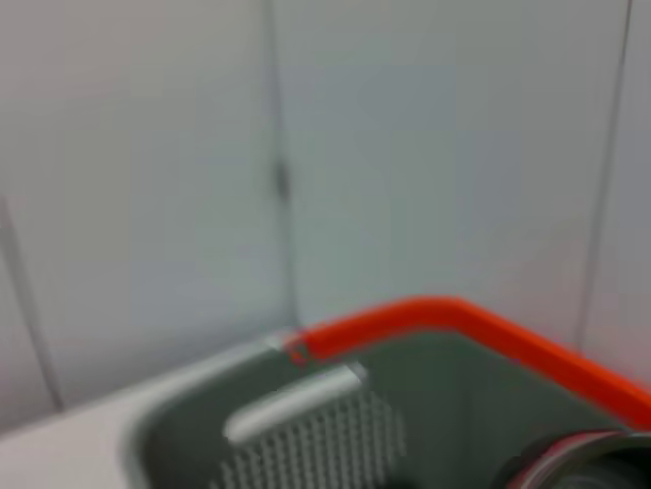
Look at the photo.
Q: Please give distance of the spot at (x=471, y=474) from the spot at (x=502, y=31). Give it in centimetres. A rough figure will do.
A: ~34 cm
Q: Looking at this photo, is the spot at (x=287, y=142) or the spot at (x=502, y=31) farther from where the picture was taken?
A: the spot at (x=287, y=142)
Q: Please tell me the depth of the spot at (x=213, y=387) as seen from the camera. Give it in centimetres. A rough figure will do.
A: ~39 cm
Q: the spot at (x=74, y=296) or the spot at (x=507, y=398) nearer to camera
A: the spot at (x=507, y=398)
Q: The spot at (x=471, y=474) vs the spot at (x=507, y=36), which is nearer the lens?
A: the spot at (x=507, y=36)
Q: I'm wondering how far the spot at (x=213, y=387) is from the spot at (x=507, y=36). Give it in centimetres. A rough figure will do.
A: ~30 cm
